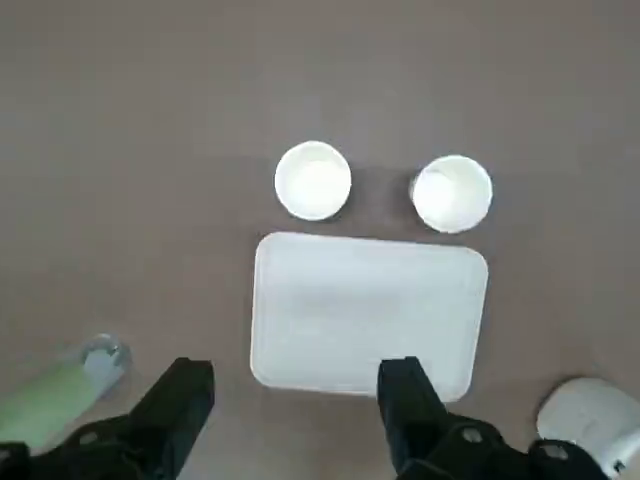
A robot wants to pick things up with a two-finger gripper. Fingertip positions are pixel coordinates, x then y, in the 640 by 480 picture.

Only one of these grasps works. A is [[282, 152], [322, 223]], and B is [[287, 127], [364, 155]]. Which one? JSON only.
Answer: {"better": "A", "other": "slips"}

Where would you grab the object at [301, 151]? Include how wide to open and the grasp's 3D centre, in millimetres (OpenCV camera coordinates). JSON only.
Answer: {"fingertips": [[311, 139], [317, 221]], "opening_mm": 90, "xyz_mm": [-9, -70, 429]}

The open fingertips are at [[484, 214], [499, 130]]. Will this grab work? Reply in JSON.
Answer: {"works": false, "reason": "slips"}

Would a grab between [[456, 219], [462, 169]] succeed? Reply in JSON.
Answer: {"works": false, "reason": "too_narrow"}

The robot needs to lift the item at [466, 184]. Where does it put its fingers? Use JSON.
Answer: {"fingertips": [[439, 234], [453, 151]]}

